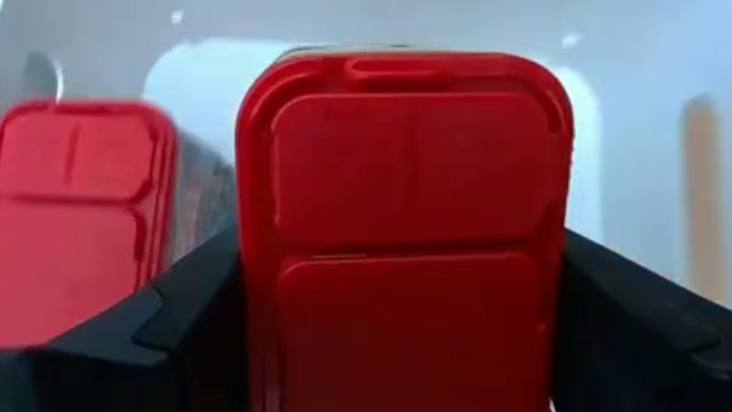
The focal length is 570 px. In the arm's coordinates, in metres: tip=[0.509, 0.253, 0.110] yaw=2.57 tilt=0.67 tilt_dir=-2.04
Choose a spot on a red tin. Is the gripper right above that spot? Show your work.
Red tin: pixel (404, 245)
Where the gripper would land: (395, 244)
Gap right in the image ~ 0.001 m
Gap up in the image ~ -0.005 m
Image right, in the arm's axes = (cos(yaw), sin(yaw)) = (cos(2.57), sin(2.57)) = (-0.841, 0.541)
Image up, in the arm's axes = (-sin(yaw), cos(yaw)) = (-0.541, -0.841)
Move = gap right * image right + gap up * image up = 0.001 * (-0.841, 0.541) + (-0.005) * (-0.541, -0.841) = (0.002, 0.005) m
Goal = tip + move = (0.509, 0.253) + (0.002, 0.005) = (0.511, 0.258) m
Distance to move = sqrt(0.002**2 + 0.005**2) = 0.005 m
Lined up (within 0.02 m)? 0.005 < 0.02, so yes
